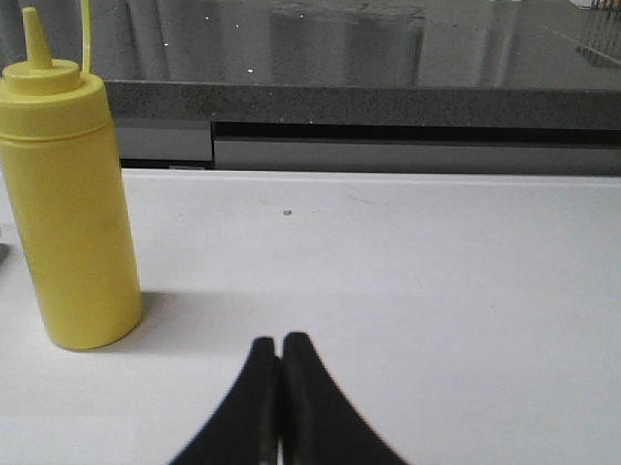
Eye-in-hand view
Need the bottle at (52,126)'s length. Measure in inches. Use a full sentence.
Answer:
A ruler laid along the bottle at (52,126) would read about 7.8 inches.
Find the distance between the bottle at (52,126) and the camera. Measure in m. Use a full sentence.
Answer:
The z-distance from the camera to the bottle at (52,126) is 0.274 meters.
